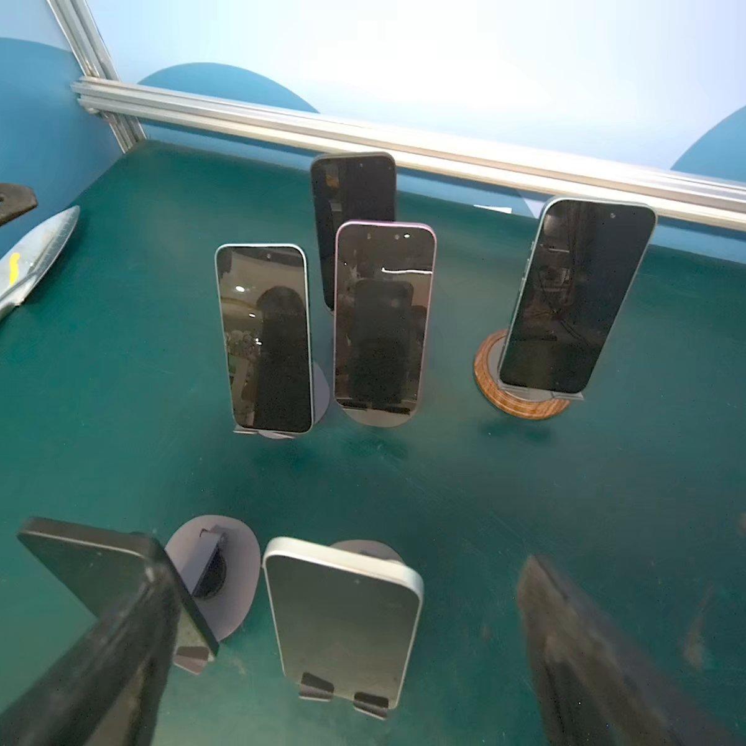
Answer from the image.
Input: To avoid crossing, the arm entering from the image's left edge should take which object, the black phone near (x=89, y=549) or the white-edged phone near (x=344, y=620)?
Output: The black phone.
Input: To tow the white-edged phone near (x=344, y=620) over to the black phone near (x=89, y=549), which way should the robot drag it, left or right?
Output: Left.
